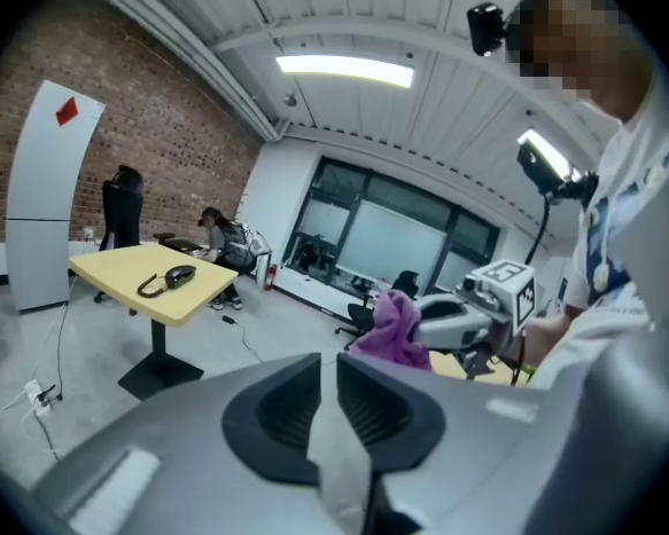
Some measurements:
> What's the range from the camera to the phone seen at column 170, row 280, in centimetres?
44.3
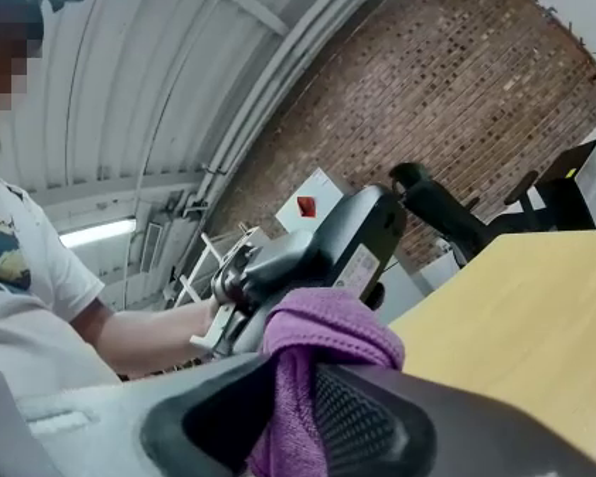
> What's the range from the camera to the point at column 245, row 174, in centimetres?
242.3
